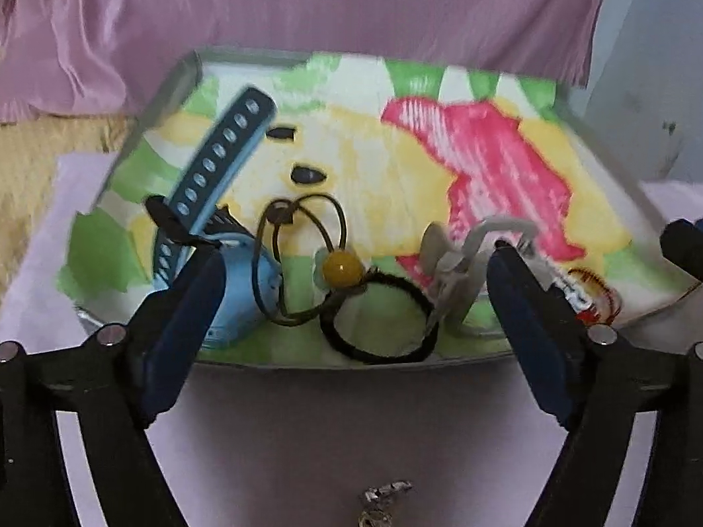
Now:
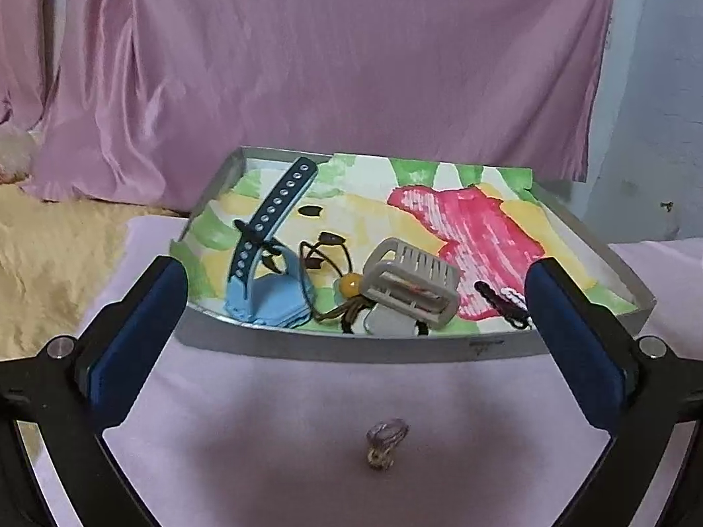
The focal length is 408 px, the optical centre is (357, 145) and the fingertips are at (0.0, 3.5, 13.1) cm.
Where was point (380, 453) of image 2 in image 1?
[375, 520]
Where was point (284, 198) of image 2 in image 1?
[229, 146]
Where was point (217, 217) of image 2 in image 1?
[156, 152]
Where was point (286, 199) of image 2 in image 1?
[232, 148]
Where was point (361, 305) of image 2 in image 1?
[349, 292]
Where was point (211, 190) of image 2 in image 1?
[149, 115]
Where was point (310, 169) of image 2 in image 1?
[263, 108]
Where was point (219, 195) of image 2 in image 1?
[160, 120]
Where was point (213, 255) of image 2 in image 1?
[143, 219]
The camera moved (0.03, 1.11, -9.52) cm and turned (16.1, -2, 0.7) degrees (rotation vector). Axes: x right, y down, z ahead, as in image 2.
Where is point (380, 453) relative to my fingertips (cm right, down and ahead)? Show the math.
In image 1: (375, 520)
Lens distortion: too large to triangulate
Estimated depth ≈ 15.5 cm
Right of the camera ≈ 1.1 cm
Down from the camera ≈ 14.8 cm
Offset = (right, down, depth) − fingertips = (1.1, 14.8, 15.5) − (0.0, 3.5, 13.1) = (1.1, 11.3, 2.4) cm
Is that point where the fingertips would close? no
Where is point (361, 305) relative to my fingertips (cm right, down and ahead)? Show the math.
In image 1: (349, 292)
Lens distortion: small
Corrected for the turn = (349, 292) rotated by (-16.1, 2, -0.7) degrees = (366, 441)
Parallax in y = 441 − 305 = 136 px
Pixels from centre = 441 − 145 = 296 px
Depth = (focal length × move down − pixels from centre × move ahead) ÷ parallax = (408 × 1.11 − 296 × (-9.52)) ÷ 136 = (452.88 − (-2817.92)) ÷ 136 = 3270.8 ÷ 136 = 24.1 cm
Right of the camera ≈ 0.2 cm
Down from the camera ≈ 9.9 cm
Offset = (right, down, depth) − fingertips = (0.2, 9.9, 24.1) − (0.0, 3.5, 13.1) = (0.2, 6.4, 11.0) cm
Is that point where the fingertips would close? no
